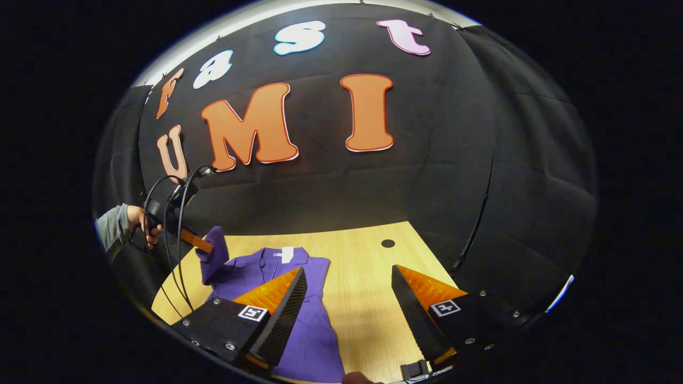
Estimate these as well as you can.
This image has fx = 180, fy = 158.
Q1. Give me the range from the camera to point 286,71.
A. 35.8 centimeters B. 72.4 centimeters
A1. A

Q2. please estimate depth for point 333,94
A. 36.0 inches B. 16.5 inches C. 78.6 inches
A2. B

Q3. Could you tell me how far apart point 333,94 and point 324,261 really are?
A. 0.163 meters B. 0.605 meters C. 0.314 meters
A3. B

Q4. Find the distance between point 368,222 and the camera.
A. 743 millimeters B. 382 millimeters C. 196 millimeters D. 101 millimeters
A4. A

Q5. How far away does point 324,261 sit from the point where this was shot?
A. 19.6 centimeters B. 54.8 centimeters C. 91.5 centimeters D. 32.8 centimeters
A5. B

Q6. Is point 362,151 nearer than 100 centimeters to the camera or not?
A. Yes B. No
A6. A

